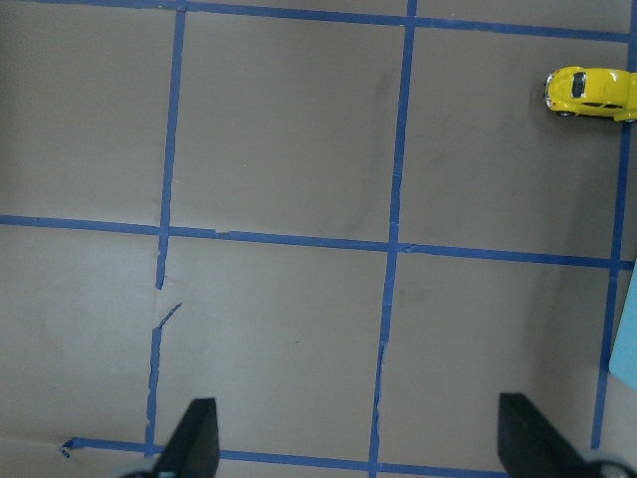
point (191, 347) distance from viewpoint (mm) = 503
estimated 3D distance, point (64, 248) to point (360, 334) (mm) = 334
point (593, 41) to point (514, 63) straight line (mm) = 88
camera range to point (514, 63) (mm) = 488
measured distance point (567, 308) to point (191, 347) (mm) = 407
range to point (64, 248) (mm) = 502
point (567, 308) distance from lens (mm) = 495
